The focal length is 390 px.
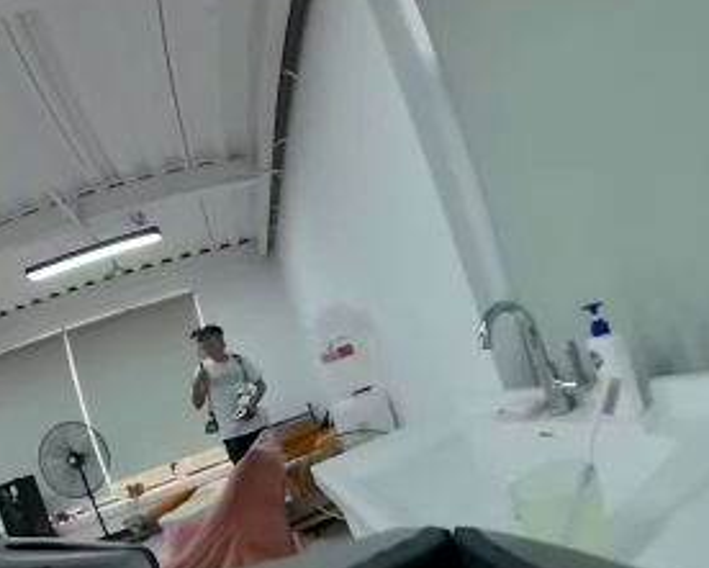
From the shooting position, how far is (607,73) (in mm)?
625

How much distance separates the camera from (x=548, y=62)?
2.487 feet

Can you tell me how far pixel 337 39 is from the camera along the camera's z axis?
4.896ft

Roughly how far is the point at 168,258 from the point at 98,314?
94.4cm

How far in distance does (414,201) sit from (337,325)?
0.930 metres

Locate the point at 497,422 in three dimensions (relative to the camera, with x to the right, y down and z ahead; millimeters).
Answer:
(306, 305, 775)

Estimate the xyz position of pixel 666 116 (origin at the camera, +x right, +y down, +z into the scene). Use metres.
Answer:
(0.528, -0.321, 0.530)

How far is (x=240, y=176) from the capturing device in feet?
9.936

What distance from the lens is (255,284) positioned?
169.06 inches

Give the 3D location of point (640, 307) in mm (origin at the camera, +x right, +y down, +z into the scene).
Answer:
(565, 33, 638)

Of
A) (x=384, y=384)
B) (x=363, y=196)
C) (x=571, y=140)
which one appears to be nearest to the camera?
(x=571, y=140)

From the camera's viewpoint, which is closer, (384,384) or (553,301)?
(553,301)

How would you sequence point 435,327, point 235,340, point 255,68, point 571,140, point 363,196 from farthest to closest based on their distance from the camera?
point 235,340 > point 255,68 > point 363,196 > point 435,327 > point 571,140

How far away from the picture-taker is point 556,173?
2.625ft

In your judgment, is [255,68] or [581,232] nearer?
[581,232]

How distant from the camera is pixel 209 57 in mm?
2075

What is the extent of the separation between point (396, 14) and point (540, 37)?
0.609 m

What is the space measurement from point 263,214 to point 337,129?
6.779 feet

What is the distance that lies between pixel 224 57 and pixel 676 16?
2.208m

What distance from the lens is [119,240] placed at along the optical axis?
9.385 ft

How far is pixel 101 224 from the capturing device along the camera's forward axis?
3062 millimetres

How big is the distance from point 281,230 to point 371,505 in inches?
127.40

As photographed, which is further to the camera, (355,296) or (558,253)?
(355,296)
